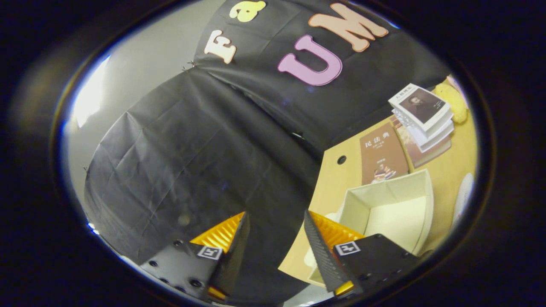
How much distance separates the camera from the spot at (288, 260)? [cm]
approximately 48.6 cm
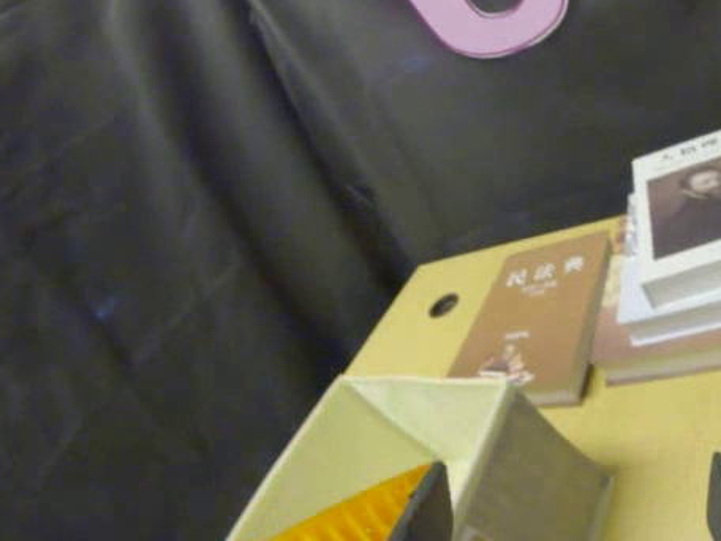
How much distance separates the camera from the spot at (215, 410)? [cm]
approximately 90.3 cm
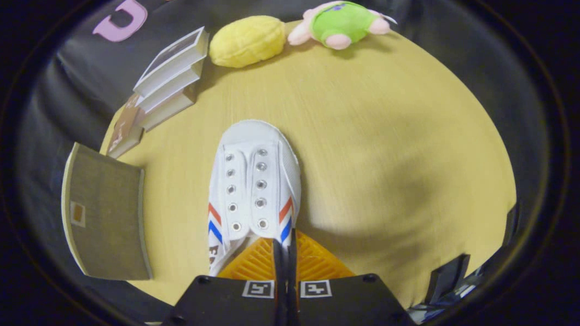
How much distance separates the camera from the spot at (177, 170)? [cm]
approximately 26.9 cm
